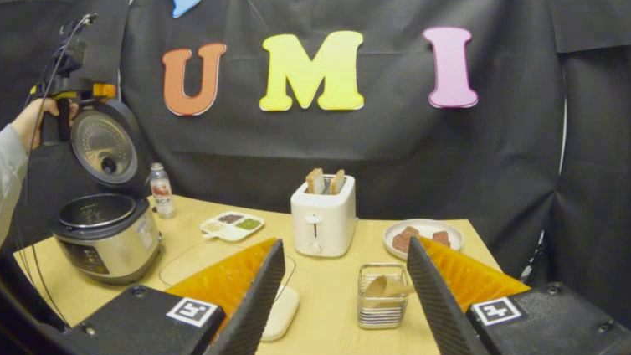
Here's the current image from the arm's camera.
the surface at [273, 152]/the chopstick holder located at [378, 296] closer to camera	chopstick holder located at [378, 296]
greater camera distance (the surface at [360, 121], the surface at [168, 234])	surface at [360, 121]
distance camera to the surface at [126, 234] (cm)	39.3
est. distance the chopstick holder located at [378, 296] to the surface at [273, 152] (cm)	65.4
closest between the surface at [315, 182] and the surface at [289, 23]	surface at [315, 182]
